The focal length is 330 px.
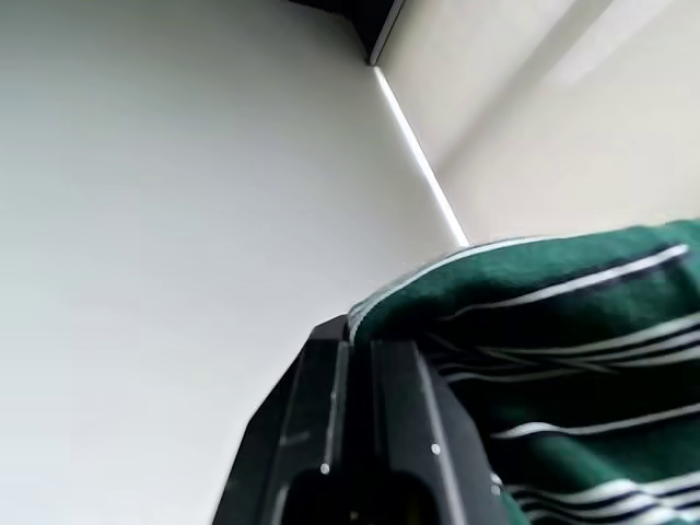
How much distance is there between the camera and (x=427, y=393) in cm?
6.4

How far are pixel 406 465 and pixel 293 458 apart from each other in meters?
0.018

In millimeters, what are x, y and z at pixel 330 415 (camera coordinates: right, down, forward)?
(-4, 24, 61)

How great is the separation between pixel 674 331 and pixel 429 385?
0.213 feet

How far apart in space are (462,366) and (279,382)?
4.8cm

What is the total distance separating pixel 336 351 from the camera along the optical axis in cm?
7.5

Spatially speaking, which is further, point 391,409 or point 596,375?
point 596,375

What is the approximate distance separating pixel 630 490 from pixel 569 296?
5.2 centimetres

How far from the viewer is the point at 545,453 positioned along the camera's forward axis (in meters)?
0.085

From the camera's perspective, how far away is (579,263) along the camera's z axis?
81 millimetres

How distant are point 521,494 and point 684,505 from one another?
4.3 cm

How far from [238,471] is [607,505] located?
87mm

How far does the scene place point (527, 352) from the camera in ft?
0.275

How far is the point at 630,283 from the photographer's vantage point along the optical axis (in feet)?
0.266

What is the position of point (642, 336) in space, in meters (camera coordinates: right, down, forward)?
(0.070, 0.013, 0.080)

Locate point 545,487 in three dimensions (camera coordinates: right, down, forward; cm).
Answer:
(5.0, 5.2, 8.6)

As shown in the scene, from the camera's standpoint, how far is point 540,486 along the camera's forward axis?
8.6 cm

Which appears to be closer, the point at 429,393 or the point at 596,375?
the point at 429,393

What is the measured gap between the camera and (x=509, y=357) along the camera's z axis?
3.36 inches

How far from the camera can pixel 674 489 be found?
0.278 feet

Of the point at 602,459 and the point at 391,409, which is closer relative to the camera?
the point at 391,409
